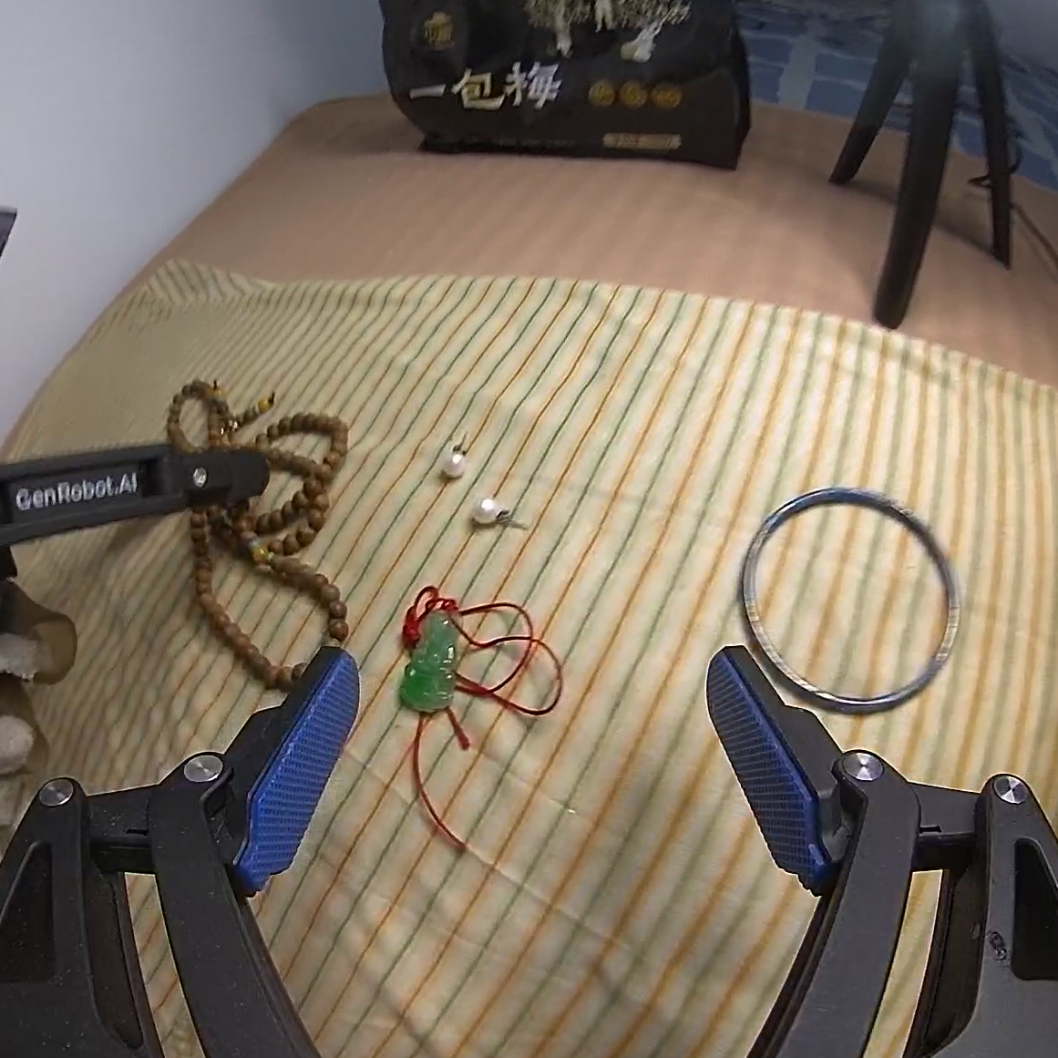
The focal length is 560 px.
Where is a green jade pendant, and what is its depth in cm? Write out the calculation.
Pixel: (425, 690)
Endpoints: (421, 712), (445, 614)
Span in pixels = √((445 - 421)² + (712 - 614)²) = 101 px
Actual span ≈ 2.9 cm
Depth = focal length · actual span / span in pixels = 560 · 2.9 / 101 = 16.1 cm
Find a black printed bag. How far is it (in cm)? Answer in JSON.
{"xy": [561, 45], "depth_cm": 24.4}
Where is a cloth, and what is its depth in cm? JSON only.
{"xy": [617, 925], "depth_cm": 11.1}
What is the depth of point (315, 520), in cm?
18.9
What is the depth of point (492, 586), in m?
0.166
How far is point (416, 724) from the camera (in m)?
0.149
